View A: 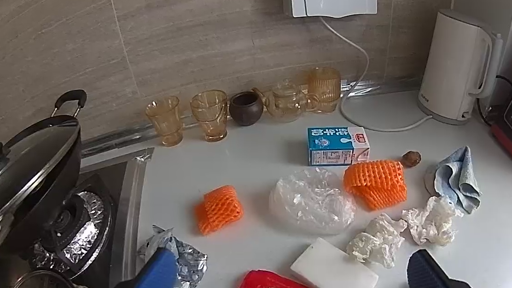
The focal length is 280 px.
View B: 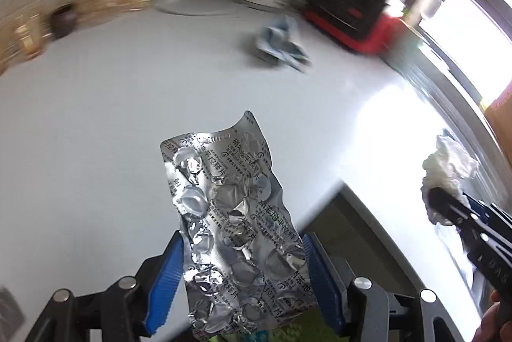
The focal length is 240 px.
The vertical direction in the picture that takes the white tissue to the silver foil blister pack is down.
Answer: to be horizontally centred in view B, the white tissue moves left.
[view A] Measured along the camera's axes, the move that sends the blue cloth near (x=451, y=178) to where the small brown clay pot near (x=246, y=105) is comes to 37 cm left, 15 cm up and 13 cm forward.
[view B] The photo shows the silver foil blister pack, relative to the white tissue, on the left.
